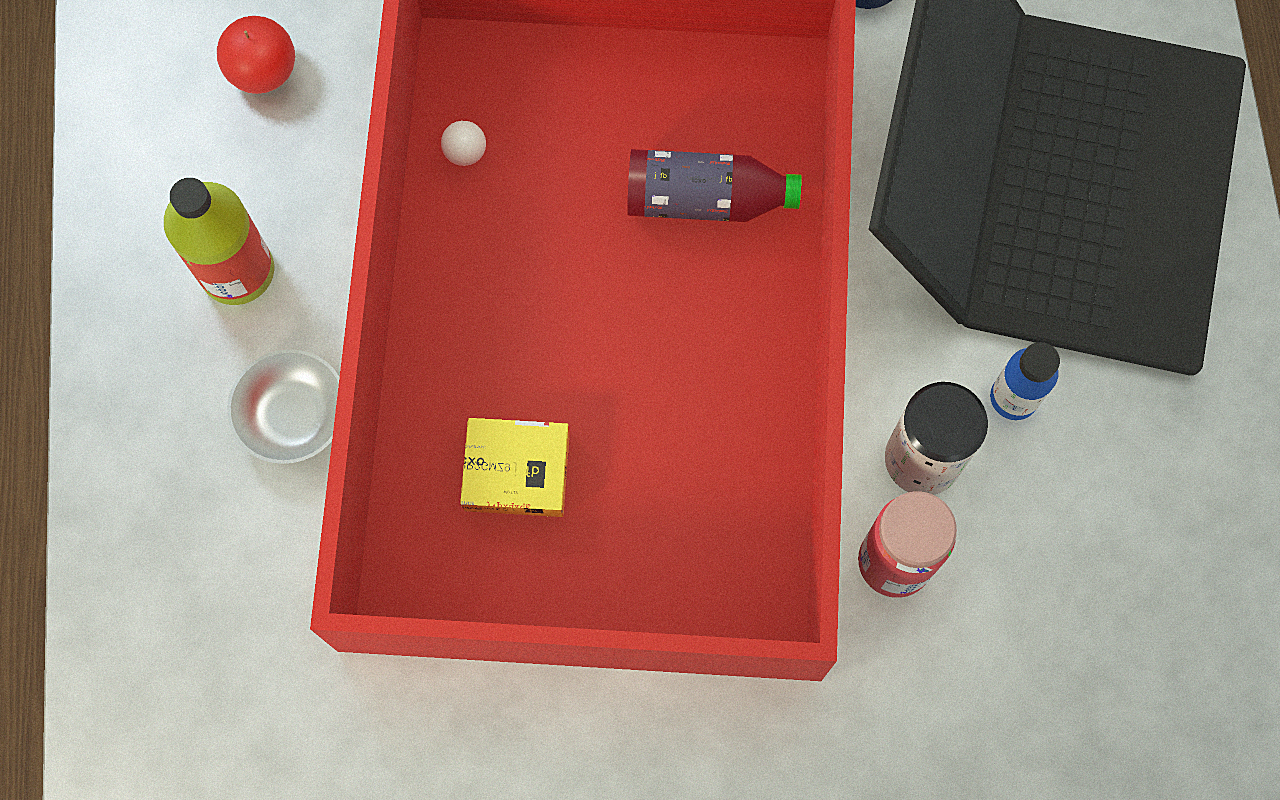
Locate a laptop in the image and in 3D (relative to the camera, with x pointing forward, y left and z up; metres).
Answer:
(1061, 180), at (1.509, -0.374, 0.195)

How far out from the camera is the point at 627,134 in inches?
60.42

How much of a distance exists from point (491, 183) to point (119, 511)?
430 millimetres

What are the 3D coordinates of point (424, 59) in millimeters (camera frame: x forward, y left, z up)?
(1557, 197, 312)

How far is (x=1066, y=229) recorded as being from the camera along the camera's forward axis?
149.6 cm

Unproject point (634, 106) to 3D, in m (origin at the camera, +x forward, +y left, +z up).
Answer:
(1.543, 0.005, 0.266)

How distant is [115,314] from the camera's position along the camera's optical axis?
58.70 inches

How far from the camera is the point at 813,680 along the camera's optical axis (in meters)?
1.394

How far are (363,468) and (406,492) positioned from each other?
0.173 ft

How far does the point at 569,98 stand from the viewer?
1545 mm

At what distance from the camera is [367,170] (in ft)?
4.588

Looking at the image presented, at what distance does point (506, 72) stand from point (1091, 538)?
0.663 m

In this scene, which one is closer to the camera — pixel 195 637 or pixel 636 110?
pixel 195 637

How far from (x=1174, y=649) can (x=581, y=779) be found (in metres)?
0.500

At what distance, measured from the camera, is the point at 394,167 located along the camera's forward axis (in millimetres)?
1468

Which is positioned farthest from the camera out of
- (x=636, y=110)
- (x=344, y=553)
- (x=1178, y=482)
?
(x=636, y=110)

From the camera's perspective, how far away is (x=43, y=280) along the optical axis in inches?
95.32

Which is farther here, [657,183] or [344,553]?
[657,183]
